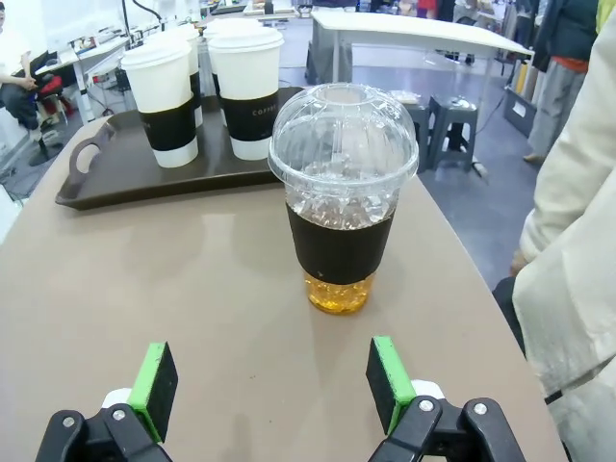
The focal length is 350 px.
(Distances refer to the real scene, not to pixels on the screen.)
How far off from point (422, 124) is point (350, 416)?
1.899m

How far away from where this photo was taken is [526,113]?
2.466 meters

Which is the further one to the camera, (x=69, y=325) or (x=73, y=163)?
(x=73, y=163)

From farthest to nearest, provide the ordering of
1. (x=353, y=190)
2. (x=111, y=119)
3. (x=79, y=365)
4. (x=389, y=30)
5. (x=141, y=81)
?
(x=389, y=30) → (x=111, y=119) → (x=141, y=81) → (x=79, y=365) → (x=353, y=190)

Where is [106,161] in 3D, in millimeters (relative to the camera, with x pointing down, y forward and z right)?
(-127, 490, -326)

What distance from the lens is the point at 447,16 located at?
3.871m

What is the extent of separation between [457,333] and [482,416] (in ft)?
0.703

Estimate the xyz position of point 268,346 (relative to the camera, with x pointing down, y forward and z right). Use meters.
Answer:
(0.085, 0.270, -0.032)

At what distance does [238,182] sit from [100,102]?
8.103 feet

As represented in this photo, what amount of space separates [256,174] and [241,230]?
0.079m

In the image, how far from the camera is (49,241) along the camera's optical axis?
0.363 metres

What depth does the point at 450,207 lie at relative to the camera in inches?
67.92

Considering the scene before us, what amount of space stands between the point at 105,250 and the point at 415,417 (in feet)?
1.230

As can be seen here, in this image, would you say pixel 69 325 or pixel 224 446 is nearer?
pixel 224 446

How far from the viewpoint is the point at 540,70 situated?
215.6 cm

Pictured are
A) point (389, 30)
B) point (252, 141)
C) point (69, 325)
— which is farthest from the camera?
point (389, 30)

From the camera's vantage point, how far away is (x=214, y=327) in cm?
28.3

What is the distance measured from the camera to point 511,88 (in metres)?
2.644

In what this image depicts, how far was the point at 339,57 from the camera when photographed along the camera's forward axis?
1.574m

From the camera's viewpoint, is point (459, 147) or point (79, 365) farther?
point (459, 147)

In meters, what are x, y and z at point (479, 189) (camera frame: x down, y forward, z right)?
(-0.295, 1.847, 0.998)

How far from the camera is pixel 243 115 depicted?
408mm

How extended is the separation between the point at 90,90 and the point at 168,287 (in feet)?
8.298
